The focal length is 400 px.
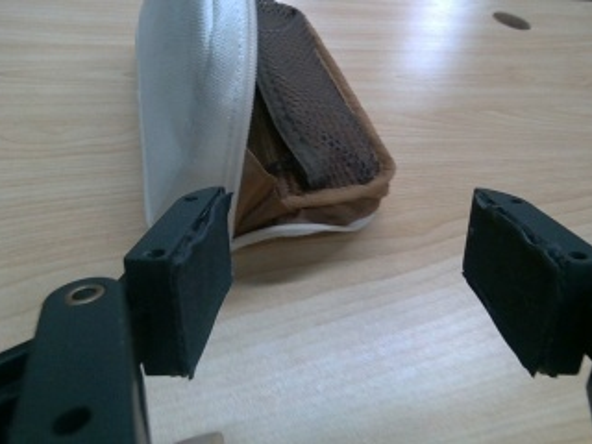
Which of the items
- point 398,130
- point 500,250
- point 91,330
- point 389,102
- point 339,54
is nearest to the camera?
point 91,330

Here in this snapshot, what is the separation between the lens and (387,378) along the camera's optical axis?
172 mm

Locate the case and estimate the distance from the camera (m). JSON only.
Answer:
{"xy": [320, 121], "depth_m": 0.201}

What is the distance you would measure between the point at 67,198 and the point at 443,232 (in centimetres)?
20.6

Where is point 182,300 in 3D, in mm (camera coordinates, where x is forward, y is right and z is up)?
(77, -21, -15)

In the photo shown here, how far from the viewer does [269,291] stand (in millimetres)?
193

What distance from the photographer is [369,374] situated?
172 millimetres

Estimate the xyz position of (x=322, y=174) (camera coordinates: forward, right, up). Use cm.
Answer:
(18.2, 1.2, 2.1)

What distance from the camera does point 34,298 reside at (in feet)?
0.579

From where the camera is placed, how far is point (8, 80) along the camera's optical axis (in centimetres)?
27.0

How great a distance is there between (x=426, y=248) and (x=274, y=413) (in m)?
0.121

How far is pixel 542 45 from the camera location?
0.446 metres

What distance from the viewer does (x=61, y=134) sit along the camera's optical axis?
0.803 feet

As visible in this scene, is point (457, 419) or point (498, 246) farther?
point (457, 419)

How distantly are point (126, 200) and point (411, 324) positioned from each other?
159 mm

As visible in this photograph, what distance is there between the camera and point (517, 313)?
8.4 centimetres

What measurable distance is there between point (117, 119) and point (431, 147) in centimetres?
21.3

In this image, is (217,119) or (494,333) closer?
(217,119)
